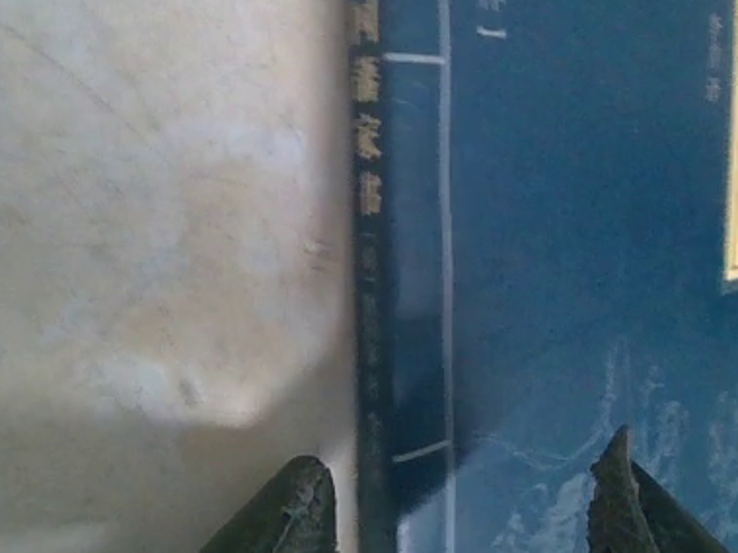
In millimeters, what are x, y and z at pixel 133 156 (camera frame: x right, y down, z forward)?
(-23, -12, 78)

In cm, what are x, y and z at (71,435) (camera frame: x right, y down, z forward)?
(-2.9, 1.5, 7.8)

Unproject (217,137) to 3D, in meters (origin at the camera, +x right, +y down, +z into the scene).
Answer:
(-0.016, -0.015, 0.083)

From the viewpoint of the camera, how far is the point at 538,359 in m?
0.125

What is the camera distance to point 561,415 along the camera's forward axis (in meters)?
0.129

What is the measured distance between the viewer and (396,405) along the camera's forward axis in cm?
10.8

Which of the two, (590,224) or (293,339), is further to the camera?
(590,224)

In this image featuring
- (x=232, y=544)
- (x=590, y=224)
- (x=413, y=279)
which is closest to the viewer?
(x=232, y=544)

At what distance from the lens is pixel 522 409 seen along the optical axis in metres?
0.124

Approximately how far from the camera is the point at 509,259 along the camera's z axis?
119 mm

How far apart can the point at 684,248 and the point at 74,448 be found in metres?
0.114

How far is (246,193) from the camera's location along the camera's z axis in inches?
3.40

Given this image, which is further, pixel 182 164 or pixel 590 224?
pixel 590 224

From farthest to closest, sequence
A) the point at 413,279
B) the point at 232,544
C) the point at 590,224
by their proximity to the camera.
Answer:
the point at 590,224 → the point at 413,279 → the point at 232,544

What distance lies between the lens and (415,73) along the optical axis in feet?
0.336

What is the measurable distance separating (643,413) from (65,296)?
0.346ft

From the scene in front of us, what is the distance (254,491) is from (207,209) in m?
0.034

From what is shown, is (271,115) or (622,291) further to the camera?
(622,291)

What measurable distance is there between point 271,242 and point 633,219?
76 millimetres

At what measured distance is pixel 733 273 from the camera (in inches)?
5.84

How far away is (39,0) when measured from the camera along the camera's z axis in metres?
0.070

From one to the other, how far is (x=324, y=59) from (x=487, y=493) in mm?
72

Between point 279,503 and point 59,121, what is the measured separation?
0.146 feet
